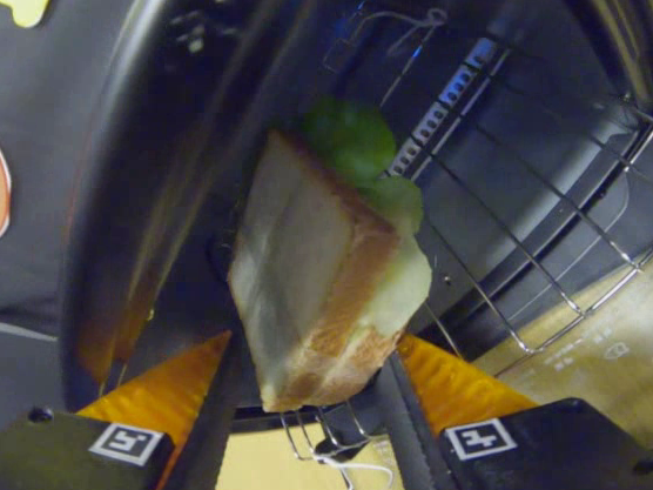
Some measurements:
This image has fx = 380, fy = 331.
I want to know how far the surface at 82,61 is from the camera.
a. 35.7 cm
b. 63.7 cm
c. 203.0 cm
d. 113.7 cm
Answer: a. 35.7 cm
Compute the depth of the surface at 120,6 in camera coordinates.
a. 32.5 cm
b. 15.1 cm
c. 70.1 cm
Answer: a. 32.5 cm
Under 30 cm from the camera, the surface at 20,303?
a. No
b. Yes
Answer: a. No
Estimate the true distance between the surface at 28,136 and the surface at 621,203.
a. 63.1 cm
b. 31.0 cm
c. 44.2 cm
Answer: a. 63.1 cm
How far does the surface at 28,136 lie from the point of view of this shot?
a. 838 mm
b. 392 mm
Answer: b. 392 mm
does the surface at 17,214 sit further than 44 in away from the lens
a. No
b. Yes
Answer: a. No
